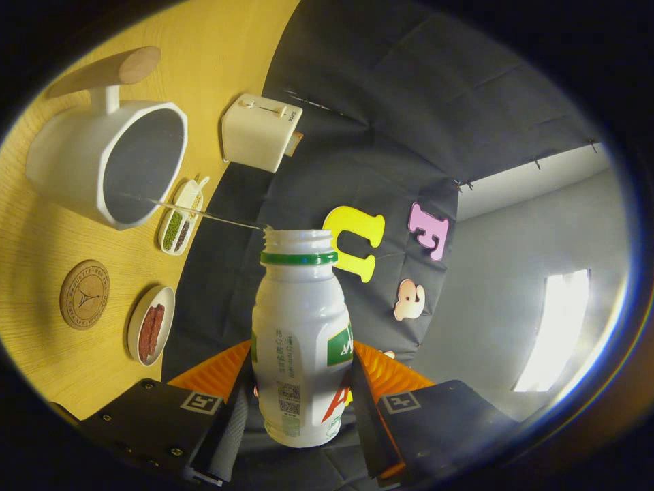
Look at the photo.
Now find how far the white bottle at (300, 334) is from the white toaster at (259, 131).

588 mm.

Judging by depth only, is the white bottle at (300, 334) nearer to the viewer than the white toaster at (259, 131)? Yes or no?

Yes.

Say how far the small oblong dish at (180, 225) is from pixel (341, 167).

849 mm.

How far into the scene is the small oblong dish at (180, 225), counting from the camera?

446 mm.

How far back from the lens is pixel (341, 167)?

1068 mm.

